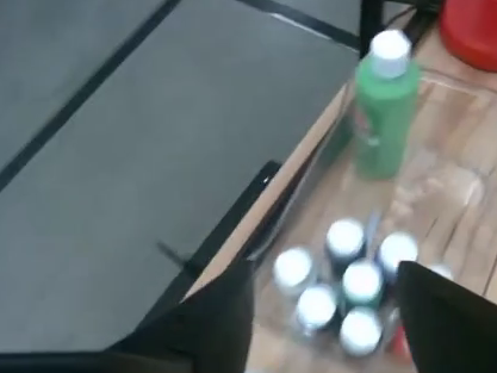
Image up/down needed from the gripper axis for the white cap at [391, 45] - Up
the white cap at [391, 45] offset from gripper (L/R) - Right: 5 centimeters
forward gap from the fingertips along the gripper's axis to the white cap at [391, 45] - 20 centimeters
